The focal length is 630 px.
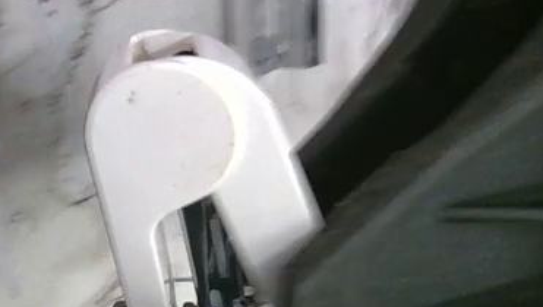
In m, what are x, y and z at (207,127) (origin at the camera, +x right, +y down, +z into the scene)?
(-0.011, -0.004, 0.107)

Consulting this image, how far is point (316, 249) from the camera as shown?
116mm

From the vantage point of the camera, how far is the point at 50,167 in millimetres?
185

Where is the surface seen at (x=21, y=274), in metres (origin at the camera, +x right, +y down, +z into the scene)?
(-0.074, 0.035, 0.178)

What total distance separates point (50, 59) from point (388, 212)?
114mm

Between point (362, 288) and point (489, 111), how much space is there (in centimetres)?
3.9

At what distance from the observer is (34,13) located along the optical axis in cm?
17.6

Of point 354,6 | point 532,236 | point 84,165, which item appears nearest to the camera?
point 532,236

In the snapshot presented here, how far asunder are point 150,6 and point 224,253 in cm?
11.8

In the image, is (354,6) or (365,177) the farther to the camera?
(354,6)

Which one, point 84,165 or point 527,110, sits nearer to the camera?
point 527,110

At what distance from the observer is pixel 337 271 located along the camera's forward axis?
0.376 feet

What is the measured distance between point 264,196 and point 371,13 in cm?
30.2

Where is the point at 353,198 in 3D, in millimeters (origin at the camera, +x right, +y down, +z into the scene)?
(15, 9, 123)

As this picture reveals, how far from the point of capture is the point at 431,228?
122 mm

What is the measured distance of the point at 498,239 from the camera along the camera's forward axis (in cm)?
13.0

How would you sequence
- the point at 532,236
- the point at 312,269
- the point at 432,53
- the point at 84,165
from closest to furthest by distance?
1. the point at 312,269
2. the point at 532,236
3. the point at 432,53
4. the point at 84,165

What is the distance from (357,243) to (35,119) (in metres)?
0.108

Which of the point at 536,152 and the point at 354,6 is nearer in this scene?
the point at 536,152

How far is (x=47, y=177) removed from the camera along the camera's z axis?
0.184m

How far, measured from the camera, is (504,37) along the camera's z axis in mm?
160

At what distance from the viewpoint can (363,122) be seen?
0.148 metres

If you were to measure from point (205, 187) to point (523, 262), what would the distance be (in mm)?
69
